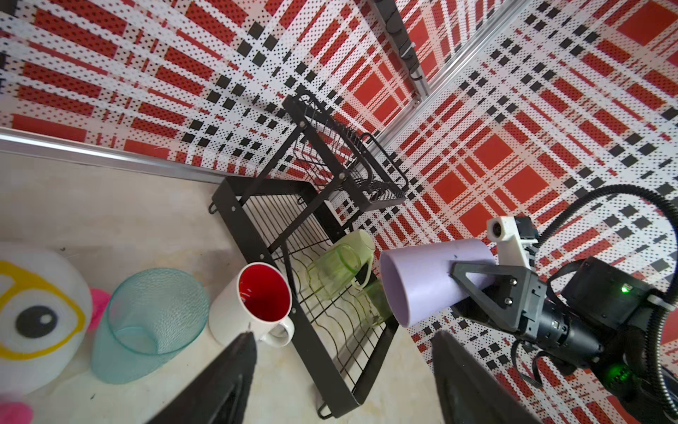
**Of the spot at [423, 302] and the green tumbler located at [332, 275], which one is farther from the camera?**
The green tumbler located at [332, 275]

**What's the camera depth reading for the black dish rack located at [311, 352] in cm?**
35.4 cm

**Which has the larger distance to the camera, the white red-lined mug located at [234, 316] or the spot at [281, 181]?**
The spot at [281, 181]

